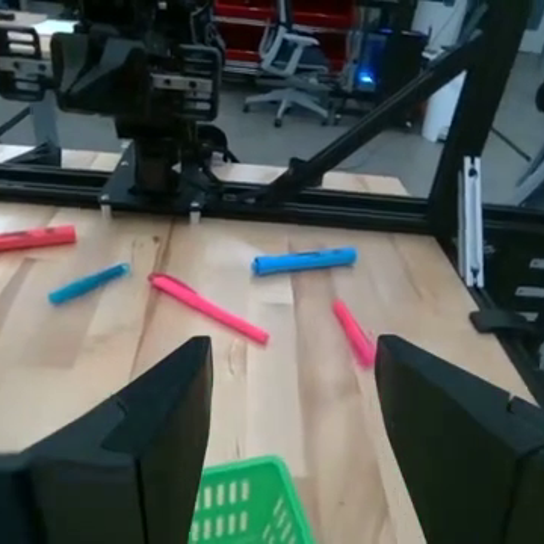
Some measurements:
the green basket at (247, 500) depth along approach from the jaw tips: 4.7 in
Euclidean distance to the blue marker at (331, 257) from fingertips: 17.3 in
the pink marker at (163, 281) forward offset from the fingertips along the approach axis: 13.8 in
the green basket at (247, 500) offset from gripper (L/R): 0.6 in left
the pink marker at (163, 281) horizontal side vs hand: left
